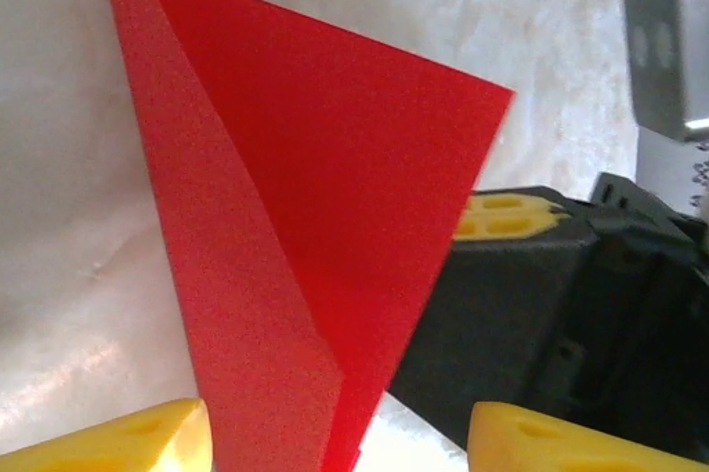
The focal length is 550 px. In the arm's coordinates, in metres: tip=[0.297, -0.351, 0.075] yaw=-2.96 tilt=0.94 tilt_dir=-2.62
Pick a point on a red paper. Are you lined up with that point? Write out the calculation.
Red paper: pixel (308, 221)
Where the gripper would land if it went straight down: (147, 345)
Gap right in the image ~ 0.015 m
Gap up in the image ~ 0.032 m
Image right, in the arm's axes = (cos(yaw), sin(yaw)) = (cos(-2.96), sin(-2.96)) = (-0.984, -0.181)
Image up, in the arm's axes = (-sin(yaw), cos(yaw)) = (0.181, -0.984)
Move = gap right * image right + gap up * image up = 0.015 * (-0.984, -0.181) + 0.032 * (0.181, -0.984) = (-0.009, -0.034) m
Goal = tip + move = (0.297, -0.351) + (-0.009, -0.034) = (0.288, -0.385) m
Length of the move = sqrt((-0.009)**2 + (-0.034)**2) = 0.035 m
Lined up (within 0.02 m)? 0.035 >= 0.02, so no
